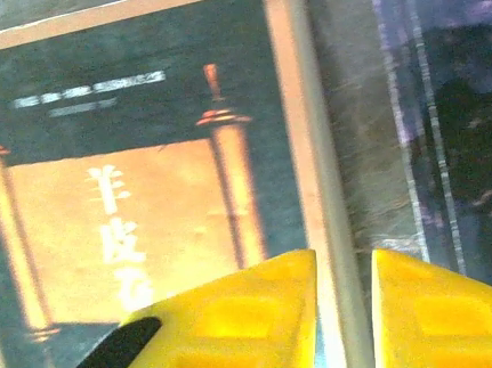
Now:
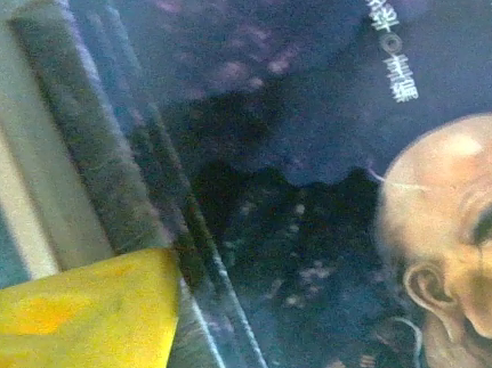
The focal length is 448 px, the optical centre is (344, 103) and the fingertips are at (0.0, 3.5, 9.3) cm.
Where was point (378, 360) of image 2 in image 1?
out of view
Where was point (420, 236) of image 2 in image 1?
out of view
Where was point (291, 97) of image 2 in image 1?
out of view
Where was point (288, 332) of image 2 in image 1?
[488, 239]
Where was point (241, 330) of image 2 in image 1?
[448, 229]
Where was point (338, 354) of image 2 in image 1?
out of view
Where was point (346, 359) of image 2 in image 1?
out of view
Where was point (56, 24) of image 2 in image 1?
out of view
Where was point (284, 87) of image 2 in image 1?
out of view
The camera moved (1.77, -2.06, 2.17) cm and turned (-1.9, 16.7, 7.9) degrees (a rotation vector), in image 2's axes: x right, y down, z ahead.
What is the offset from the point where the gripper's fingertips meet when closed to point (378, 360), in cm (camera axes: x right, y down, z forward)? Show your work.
Match in image 1: out of view, so can't triangulate
Depth by eye ≈ 9.6 cm
Right of the camera = (x - centre x) · depth / focal length = (378 - 344) · 9.6 / 448 = 0.7 cm
Down from the camera = (y - centre y) · depth / focal length = (360 - 103) · 9.6 / 448 = 5.5 cm
From the fingertips = (right, down, depth) - fingertips = (0.7, 5.5, 9.6) - (0.0, 3.5, 9.3) = (0.7, 2.0, 0.3) cm
Between the fingers? no
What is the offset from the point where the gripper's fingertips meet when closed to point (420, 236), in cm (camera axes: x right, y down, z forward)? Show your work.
Match in image 1: out of view, so can't triangulate
Depth by eye ≈ 9.0 cm
Right of the camera = (x - centre x) · depth / focal length = (420 - 344) · 9.0 / 448 = 1.5 cm
Down from the camera = (y - centre y) · depth / focal length = (236 - 103) · 9.0 / 448 = 2.7 cm
From the fingertips = (right, down, depth) - fingertips = (1.5, 2.7, 9.0) - (0.0, 3.5, 9.3) = (1.5, -0.8, -0.3) cm
Between the fingers? yes
